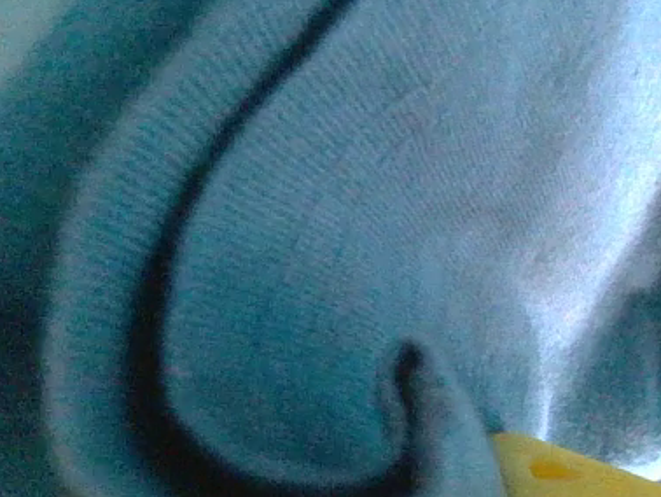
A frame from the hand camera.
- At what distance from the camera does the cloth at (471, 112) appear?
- 8.0 centimetres or so.
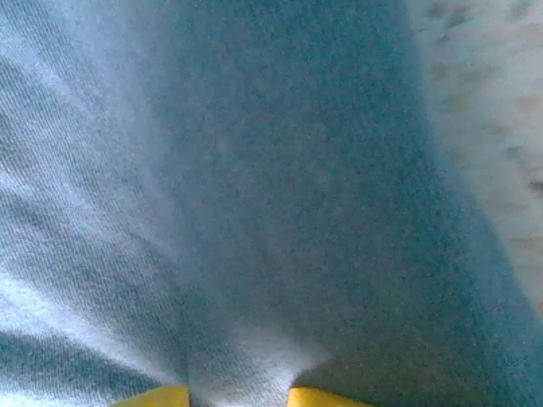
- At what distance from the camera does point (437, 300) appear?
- 7.6 centimetres or so.
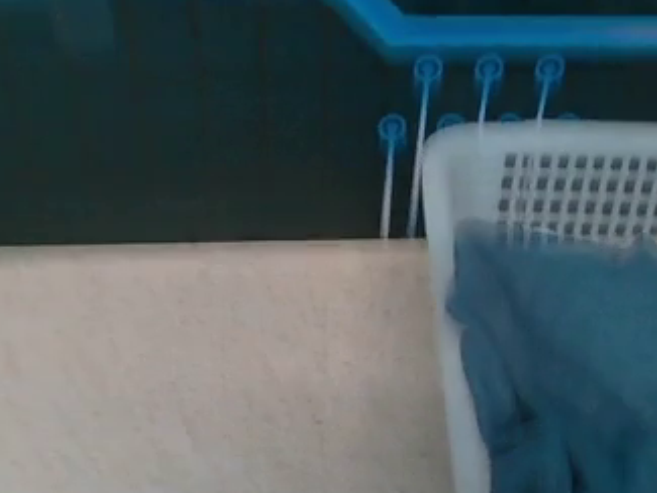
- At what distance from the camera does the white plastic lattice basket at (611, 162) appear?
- 46.9 centimetres or so.
